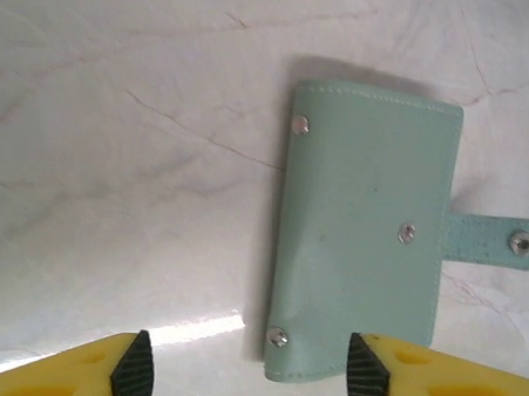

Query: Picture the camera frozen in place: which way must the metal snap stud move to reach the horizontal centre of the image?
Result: Left.
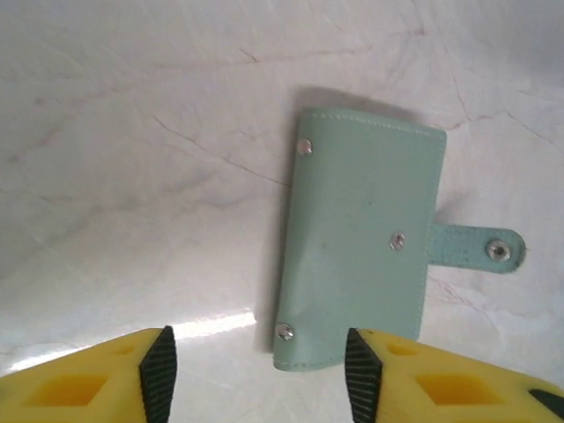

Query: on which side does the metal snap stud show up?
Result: Right.
